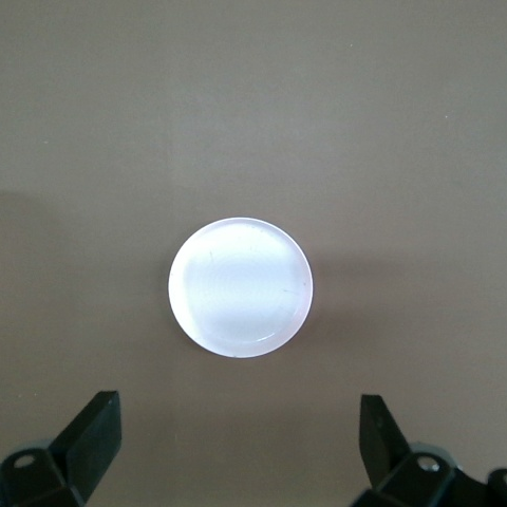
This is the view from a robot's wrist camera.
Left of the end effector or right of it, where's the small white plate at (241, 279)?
left

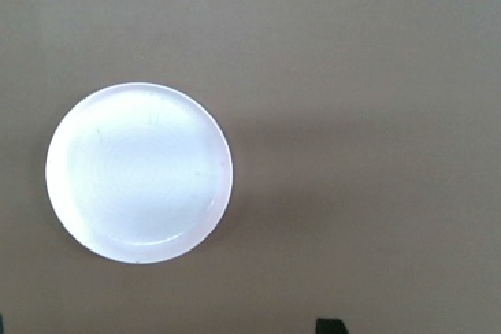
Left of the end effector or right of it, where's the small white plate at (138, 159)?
left

